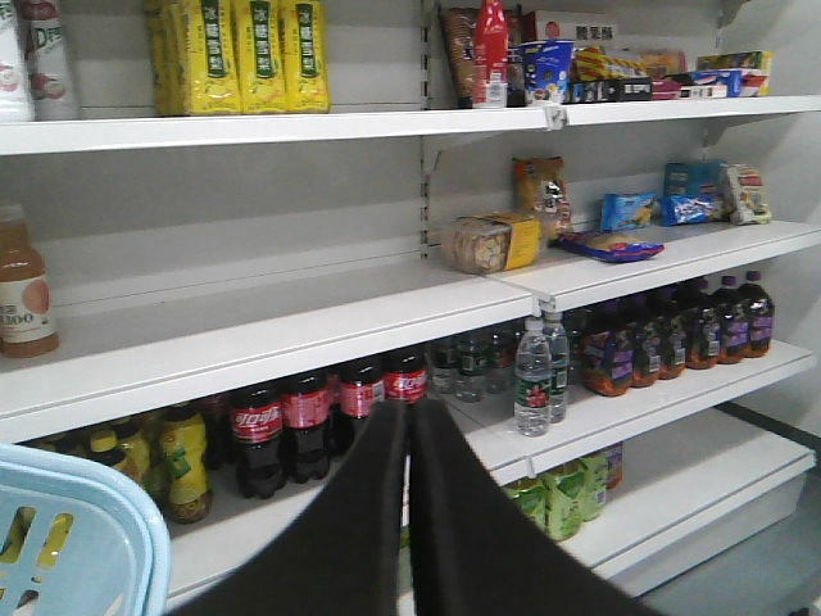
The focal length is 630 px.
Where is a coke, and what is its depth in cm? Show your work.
Location: (254, 403)
Edge pixels: (236, 443), (280, 439)
Size in the image = sqrt((280 - 236)^2 + (443 - 439)^2) = 44 px
Actual size: about 6.5 cm
Depth = focal length * actual size / size in the image = 630 * 6.5 / 44 = 93.1 cm
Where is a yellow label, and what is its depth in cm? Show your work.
Location: (305, 44)
Edge pixels: (284, 57), (325, 55)
Size in the image = sqrt((325 - 284)^2 + (57 - 55)^2) = 41 px
Actual size: about 5.5 cm
Depth = focal length * actual size / size in the image = 630 * 5.5 / 41 = 84.5 cm
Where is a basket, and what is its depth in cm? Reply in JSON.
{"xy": [84, 535], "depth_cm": 29.4}
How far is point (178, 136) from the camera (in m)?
0.69
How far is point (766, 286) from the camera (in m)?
1.81
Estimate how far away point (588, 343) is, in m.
1.34
